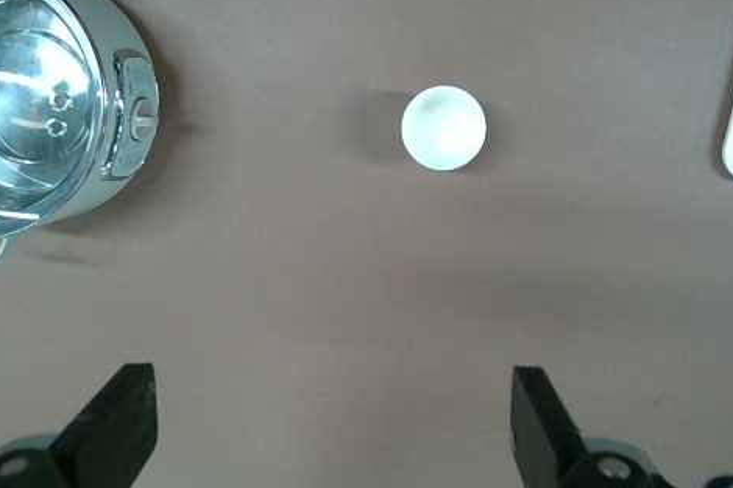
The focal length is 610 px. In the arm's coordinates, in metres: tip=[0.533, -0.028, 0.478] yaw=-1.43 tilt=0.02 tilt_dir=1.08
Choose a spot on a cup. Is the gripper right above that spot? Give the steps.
Cup: pixel (445, 125)
Where the gripper would land: (368, 193)
Error right in the picture ≈ 0.075 m
Error up in the picture ≈ 0.071 m
Picture right, in the arm's axes = (cos(yaw), sin(yaw)) = (cos(-1.43), sin(-1.43)) = (0.140, -0.990)
Picture up, in the arm's axes = (-sin(yaw), cos(yaw)) = (0.990, 0.140)
Move = error right × picture right + error up × picture up = 0.075 × (0.140, -0.990) + 0.071 × (0.990, 0.140) = (0.081, -0.064) m
Target = tip + move = (0.533, -0.028) + (0.081, -0.064) = (0.614, -0.092) m
Length of the move = √(0.081² + (-0.064)²) = 0.103 m
Lined up (within 0.02 m)? 0.103 ≥ 0.02, so no
